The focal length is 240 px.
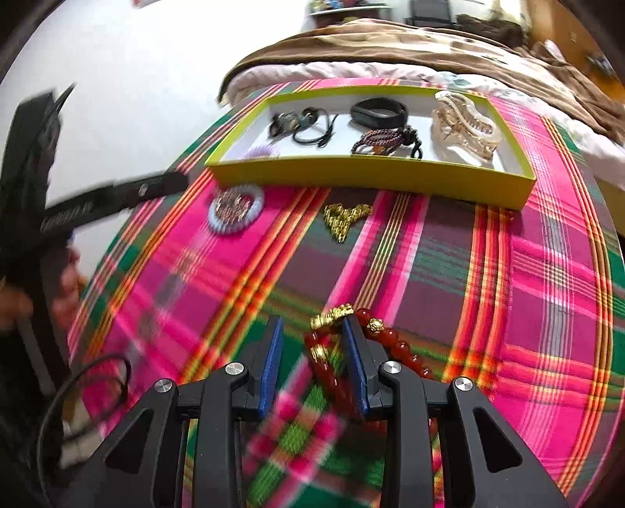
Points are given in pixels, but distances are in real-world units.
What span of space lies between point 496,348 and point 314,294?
11.4 centimetres

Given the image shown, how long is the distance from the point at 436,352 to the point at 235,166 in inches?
7.97

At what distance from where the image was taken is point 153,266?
0.196 m

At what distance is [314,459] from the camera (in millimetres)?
94

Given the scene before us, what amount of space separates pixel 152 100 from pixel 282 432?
1510 millimetres

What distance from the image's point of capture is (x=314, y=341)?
0.123 metres

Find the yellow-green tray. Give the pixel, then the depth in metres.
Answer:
[371,174], 0.159 metres

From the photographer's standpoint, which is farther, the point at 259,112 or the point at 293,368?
the point at 259,112

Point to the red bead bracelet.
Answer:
(395,344)

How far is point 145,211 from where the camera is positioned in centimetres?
25.7

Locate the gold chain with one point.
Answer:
(346, 219)

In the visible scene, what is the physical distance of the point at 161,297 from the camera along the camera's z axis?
0.174 meters

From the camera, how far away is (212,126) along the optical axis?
13.49 inches

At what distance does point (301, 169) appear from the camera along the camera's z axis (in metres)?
0.175

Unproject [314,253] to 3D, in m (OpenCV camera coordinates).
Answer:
(0.002, -0.006, 0.158)

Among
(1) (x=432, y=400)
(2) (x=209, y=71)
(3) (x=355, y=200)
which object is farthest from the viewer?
(2) (x=209, y=71)

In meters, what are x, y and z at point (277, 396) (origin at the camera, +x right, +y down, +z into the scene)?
(-0.018, 0.073, 0.117)

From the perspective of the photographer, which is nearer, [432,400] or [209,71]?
[432,400]

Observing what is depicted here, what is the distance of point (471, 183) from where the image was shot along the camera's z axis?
0.433ft

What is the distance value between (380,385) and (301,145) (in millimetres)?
225
